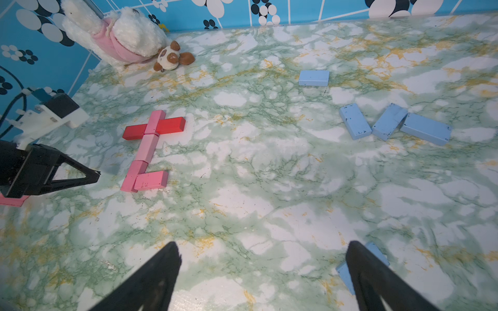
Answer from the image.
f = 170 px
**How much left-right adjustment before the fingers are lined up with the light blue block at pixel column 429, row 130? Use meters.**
Measured left/right from the fingertips, the light blue block at pixel column 429, row 130 sits 0.268 meters right.

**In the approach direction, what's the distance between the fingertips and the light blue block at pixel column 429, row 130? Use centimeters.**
The fingertips would come level with the light blue block at pixel column 429, row 130 after a forward move of 20.1 centimeters.

